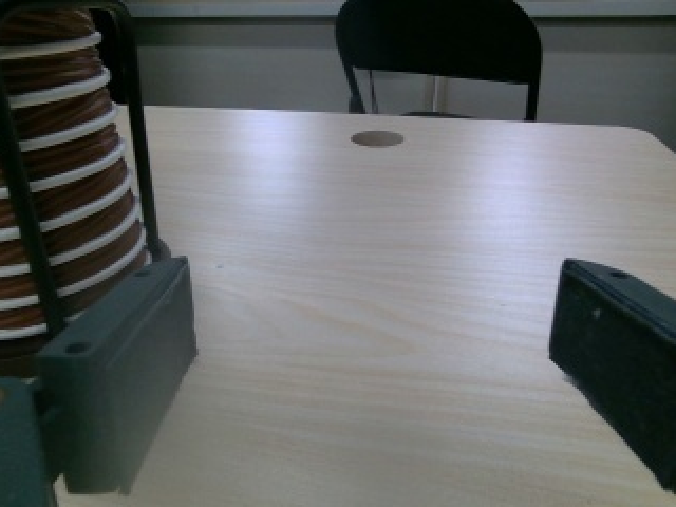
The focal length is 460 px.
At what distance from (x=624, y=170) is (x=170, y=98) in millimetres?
1679

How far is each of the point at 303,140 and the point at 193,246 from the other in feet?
0.654

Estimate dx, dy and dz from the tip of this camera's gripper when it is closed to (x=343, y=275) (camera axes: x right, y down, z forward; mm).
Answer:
(-5, 5, 124)

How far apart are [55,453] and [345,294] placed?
0.540 ft

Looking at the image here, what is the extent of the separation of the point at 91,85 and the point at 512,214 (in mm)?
243

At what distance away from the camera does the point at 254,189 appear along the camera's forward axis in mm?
334

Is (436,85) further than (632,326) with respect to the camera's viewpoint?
Yes

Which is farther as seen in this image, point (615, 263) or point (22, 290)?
point (615, 263)

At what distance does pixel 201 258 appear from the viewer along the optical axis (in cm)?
25.3

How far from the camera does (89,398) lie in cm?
6.4

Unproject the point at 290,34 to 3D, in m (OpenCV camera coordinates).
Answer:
(-0.157, -0.723, 1.512)

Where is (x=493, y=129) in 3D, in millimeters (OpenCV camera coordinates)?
(153, -122, 452)

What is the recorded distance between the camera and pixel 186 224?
0.943 ft

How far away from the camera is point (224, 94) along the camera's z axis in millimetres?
1659

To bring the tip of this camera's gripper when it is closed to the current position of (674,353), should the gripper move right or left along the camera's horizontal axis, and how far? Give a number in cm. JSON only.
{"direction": "right", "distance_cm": 4.2}

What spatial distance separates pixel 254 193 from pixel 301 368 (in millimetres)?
178

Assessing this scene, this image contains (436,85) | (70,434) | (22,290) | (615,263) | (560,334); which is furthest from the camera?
(436,85)

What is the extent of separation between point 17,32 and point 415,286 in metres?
0.184

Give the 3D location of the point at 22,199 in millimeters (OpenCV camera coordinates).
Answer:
(-104, -18, 149)

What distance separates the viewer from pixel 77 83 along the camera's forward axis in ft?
0.522

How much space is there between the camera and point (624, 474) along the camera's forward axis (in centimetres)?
14.2

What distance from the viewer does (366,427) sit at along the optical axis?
158 millimetres

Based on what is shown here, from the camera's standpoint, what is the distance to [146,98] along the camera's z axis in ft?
5.664

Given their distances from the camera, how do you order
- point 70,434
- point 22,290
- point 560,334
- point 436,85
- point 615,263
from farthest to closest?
point 436,85
point 615,263
point 22,290
point 560,334
point 70,434

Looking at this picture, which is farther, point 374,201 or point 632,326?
point 374,201

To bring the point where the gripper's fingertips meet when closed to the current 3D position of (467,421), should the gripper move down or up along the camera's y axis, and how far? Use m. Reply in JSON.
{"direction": "down", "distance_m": 0.052}

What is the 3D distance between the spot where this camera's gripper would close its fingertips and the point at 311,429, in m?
0.072
